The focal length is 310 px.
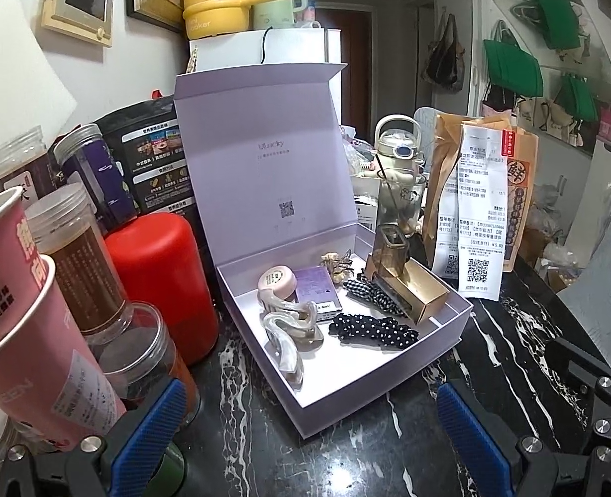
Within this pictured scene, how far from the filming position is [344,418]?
0.26 m

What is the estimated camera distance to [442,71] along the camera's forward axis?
1.82 meters

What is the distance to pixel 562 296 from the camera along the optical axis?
697 mm

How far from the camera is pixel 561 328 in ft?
1.07

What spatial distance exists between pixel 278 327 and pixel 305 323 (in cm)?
2.9

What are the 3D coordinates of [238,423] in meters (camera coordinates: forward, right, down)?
(0.253, -0.065, 0.165)

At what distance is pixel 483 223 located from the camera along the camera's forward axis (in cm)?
37.8

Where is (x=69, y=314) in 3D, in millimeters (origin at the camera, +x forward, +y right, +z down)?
(129, -131, 31)

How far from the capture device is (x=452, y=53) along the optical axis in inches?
67.46

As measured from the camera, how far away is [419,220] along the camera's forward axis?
55.9 cm

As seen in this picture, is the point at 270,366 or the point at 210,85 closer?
the point at 270,366

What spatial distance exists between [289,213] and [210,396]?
24.8 cm

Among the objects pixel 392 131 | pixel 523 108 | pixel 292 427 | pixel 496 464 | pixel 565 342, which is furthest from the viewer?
pixel 523 108

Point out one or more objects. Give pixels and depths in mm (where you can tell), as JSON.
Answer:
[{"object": "purple card", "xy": [318, 290], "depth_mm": 388}, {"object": "lilac gift box", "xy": [360, 392], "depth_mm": 247}, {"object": "receipt", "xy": [484, 213], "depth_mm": 376}, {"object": "glass jar", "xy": [397, 193]}, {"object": "pink round case", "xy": [278, 280], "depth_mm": 383}, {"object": "red canister", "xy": [161, 278], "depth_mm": 249}]

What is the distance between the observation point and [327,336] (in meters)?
0.34

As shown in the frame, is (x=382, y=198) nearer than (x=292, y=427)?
No

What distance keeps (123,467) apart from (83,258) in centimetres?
16.7

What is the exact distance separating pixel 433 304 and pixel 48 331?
0.34m
